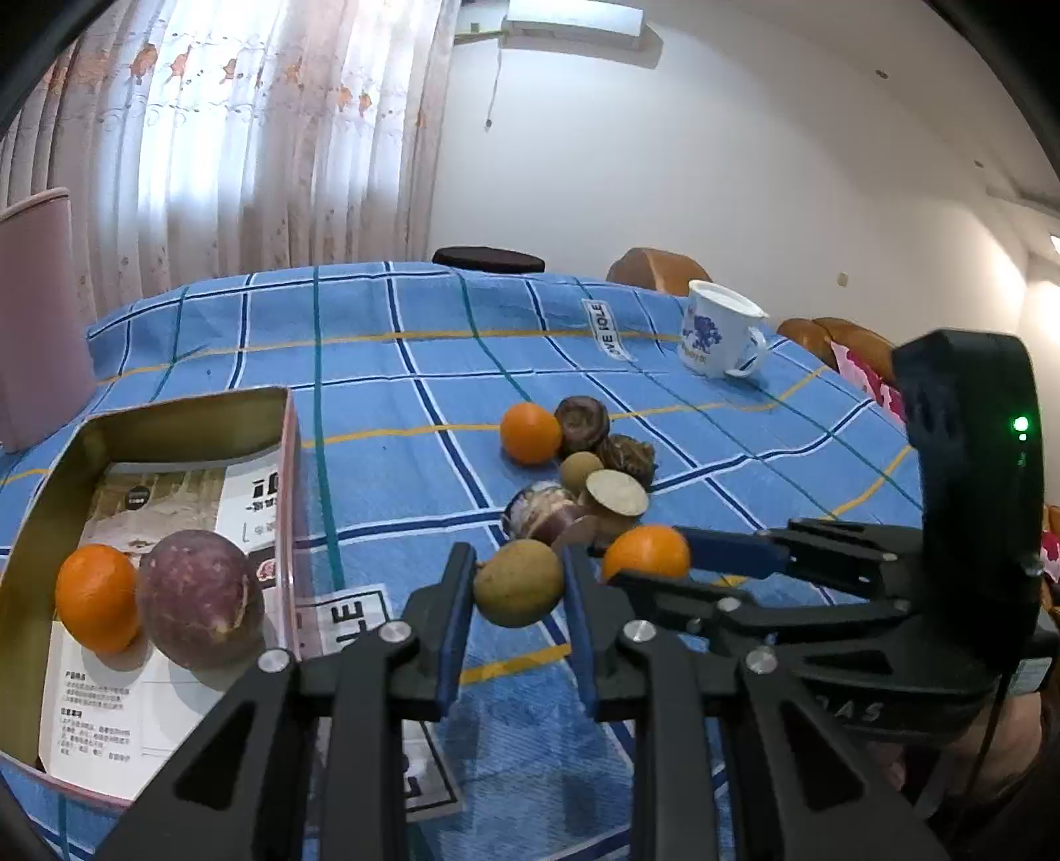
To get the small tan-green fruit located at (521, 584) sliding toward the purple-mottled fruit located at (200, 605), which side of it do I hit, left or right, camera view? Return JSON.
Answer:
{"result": "right"}
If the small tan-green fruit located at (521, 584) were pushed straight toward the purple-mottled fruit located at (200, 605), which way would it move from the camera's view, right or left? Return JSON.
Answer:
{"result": "left"}
